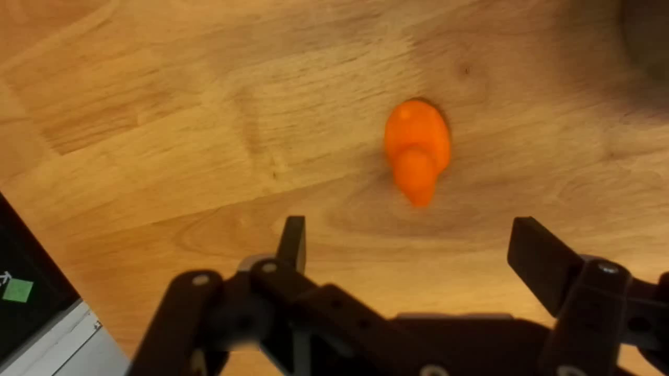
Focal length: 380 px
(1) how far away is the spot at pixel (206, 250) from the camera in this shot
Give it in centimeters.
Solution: 32.7 cm
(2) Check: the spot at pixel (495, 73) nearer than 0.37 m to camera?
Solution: Yes
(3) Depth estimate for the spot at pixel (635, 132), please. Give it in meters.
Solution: 0.205 m
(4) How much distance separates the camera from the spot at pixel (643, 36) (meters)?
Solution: 0.182 m
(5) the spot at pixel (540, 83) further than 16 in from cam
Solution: No
